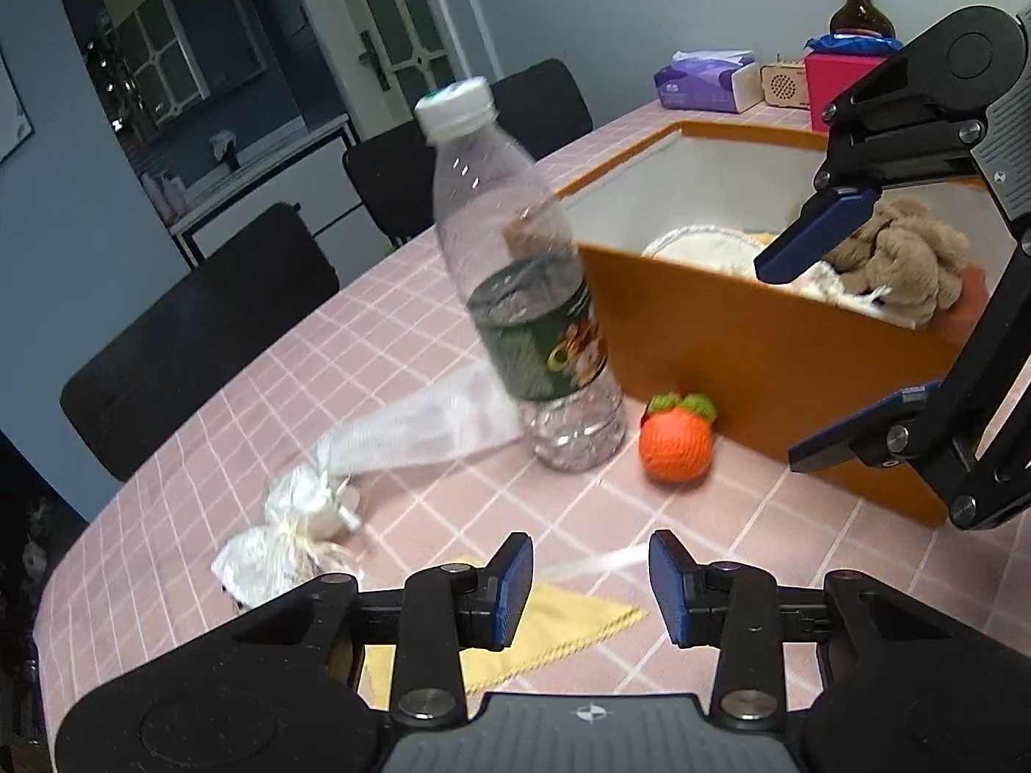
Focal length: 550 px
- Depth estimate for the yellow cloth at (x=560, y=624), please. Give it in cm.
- 25.9 cm
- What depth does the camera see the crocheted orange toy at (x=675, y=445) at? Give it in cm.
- 27.5 cm
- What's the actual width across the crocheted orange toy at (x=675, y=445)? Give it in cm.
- 3.9 cm
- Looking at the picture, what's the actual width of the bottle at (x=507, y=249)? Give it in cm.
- 5.6 cm
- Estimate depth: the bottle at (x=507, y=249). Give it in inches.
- 8.9 in
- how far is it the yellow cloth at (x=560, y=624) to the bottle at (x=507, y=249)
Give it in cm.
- 17.9 cm
